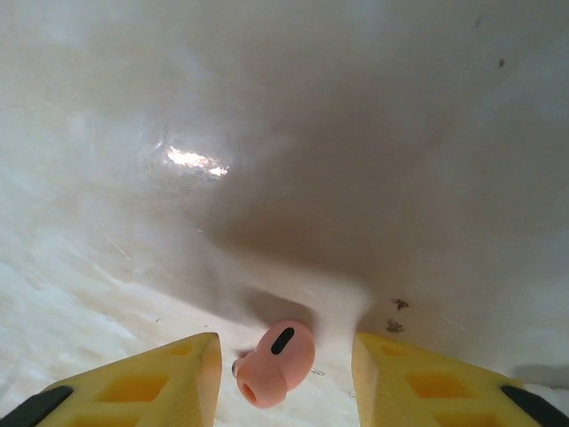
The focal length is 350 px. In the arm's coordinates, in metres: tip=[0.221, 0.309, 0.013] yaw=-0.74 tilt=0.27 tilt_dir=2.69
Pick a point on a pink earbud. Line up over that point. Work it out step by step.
Pink earbud: pixel (281, 360)
Where the gripper would land: (287, 349)
Error right in the picture ≈ 0.000 m
Error up in the picture ≈ 0.006 m, after correcting for the viewing angle (in raw pixels, the point is below the landing spot)
Picture right, in the arm's axes = (cos(yaw), sin(yaw)) = (cos(-0.74), sin(-0.74)) = (0.738, -0.674)
Picture up, in the arm's axes = (-sin(yaw), cos(yaw)) = (0.674, 0.738)
Move = error right × picture right + error up × picture up = 0.000 × (0.738, -0.674) + 0.006 × (0.674, 0.738) = (0.004, 0.004) m
New position = tip + move = (0.221, 0.309) + (0.004, 0.004) = (0.225, 0.313) m
Distance to move = √(0.004² + 0.004²) = 0.006 m
Lined up to begin with (within 0.02 m)? 0.006 < 0.02, so yes
